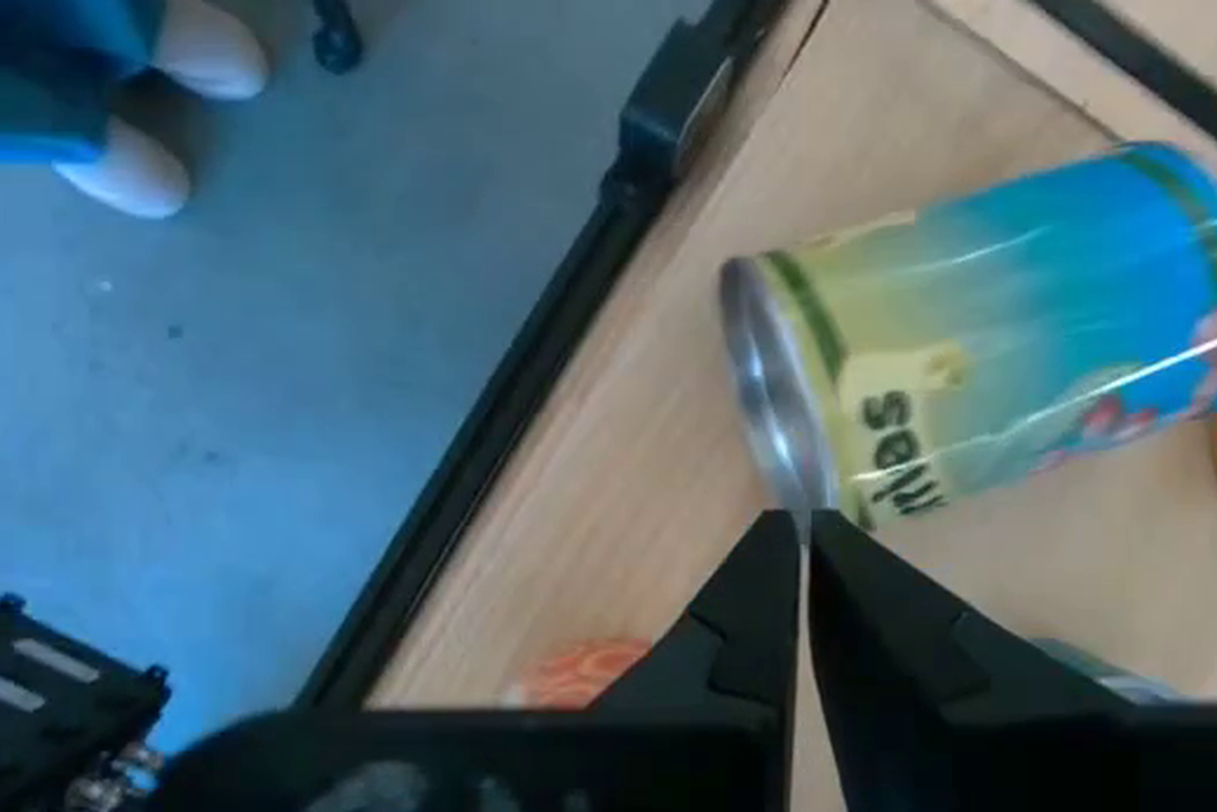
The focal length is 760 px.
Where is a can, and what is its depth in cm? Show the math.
Location: (995, 332)
Endpoints: (963, 199), (1040, 468)
Size in the image = √((1040 − 963)² + (468 − 199)²) = 280 px
Physical size ≈ 5.7 cm
Distance from the camera = focal length × physical size / size in the image = 760 × 5.7 / 280 = 15.5 cm
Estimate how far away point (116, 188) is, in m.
0.899
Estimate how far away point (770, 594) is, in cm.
7.6
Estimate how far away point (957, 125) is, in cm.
20.9
